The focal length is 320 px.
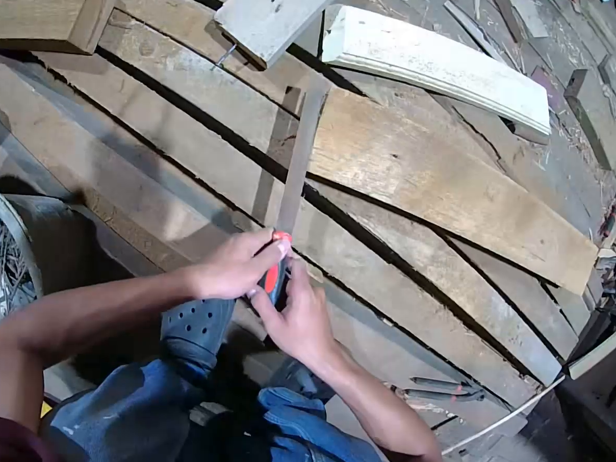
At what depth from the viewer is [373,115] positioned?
385 mm

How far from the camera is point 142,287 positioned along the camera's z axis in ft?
0.940

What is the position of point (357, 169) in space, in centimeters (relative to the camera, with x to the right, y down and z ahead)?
(6.2, -7.6, 39.0)

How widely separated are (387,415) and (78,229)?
530mm

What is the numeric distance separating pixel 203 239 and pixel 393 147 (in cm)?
29.4

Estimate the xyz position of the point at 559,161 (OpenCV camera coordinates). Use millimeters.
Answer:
(681, -182, 645)

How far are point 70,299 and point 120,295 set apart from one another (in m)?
0.052

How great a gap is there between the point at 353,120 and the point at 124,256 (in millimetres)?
428

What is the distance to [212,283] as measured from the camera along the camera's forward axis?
1.083ft

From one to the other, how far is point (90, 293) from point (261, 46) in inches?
13.87

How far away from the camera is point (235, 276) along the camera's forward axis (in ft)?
1.110

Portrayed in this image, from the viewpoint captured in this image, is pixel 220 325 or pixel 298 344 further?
pixel 220 325

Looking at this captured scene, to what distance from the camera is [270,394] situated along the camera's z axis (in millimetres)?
475

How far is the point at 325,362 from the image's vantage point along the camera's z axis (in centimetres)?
34.1

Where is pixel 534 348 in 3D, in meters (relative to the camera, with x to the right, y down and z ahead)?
(0.556, 0.278, 0.593)

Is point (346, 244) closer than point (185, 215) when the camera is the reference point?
No

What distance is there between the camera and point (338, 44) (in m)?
0.394

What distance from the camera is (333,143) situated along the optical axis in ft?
1.256

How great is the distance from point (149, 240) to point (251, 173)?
0.859 ft

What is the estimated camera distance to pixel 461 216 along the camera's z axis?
424 millimetres
